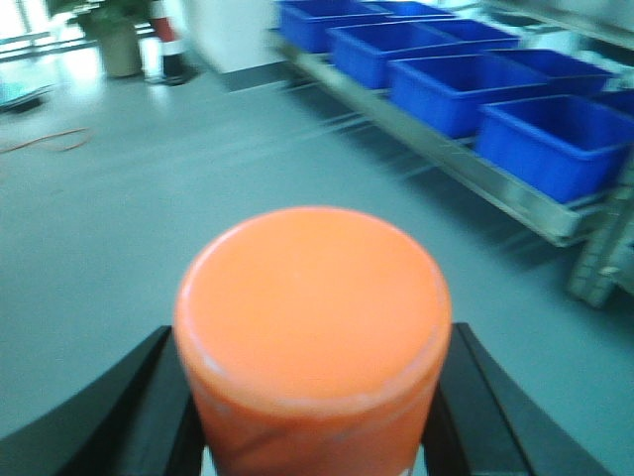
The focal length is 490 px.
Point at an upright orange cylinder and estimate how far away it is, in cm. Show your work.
Pixel: (312, 317)
Edge pixels: (175, 341), (449, 341)
Span in the image = 449 − 175 = 274 px
True span ≈ 4.9 cm
Distance from the camera = focal length × true span ÷ span in the image = 490 × 4.9 ÷ 274 = 8.8 cm
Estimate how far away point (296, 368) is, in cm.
8.2
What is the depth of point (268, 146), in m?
2.412
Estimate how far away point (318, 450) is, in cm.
8.2
